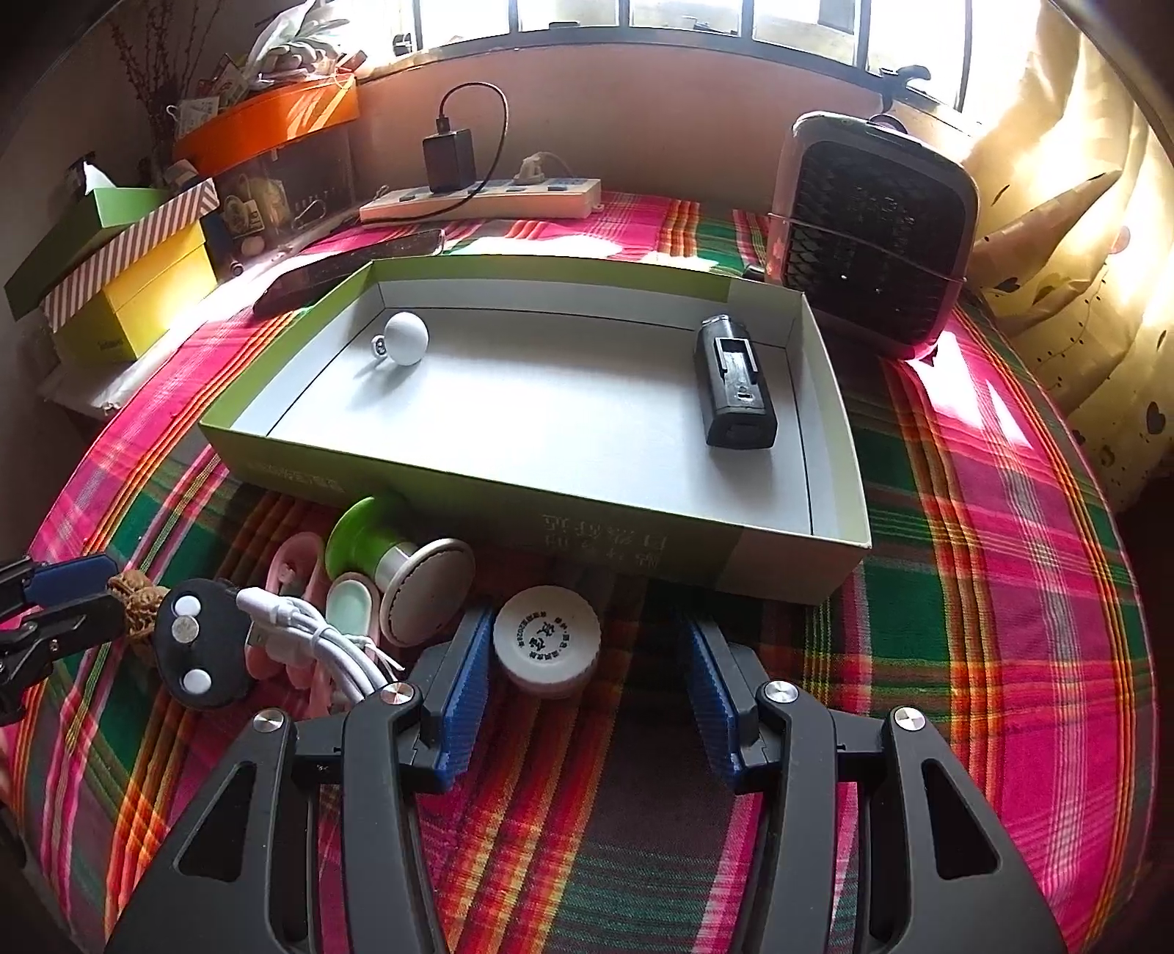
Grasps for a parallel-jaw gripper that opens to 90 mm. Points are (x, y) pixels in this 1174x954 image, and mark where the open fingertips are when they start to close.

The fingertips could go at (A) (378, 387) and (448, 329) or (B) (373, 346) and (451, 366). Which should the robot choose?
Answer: A

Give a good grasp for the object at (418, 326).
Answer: [[359, 390], [456, 324]]

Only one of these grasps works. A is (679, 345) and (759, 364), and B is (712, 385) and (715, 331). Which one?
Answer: A

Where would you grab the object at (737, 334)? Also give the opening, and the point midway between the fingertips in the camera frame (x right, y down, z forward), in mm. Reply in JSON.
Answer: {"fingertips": [[676, 388], [776, 399]], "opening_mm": 45, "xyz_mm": [61, -41, 181]}

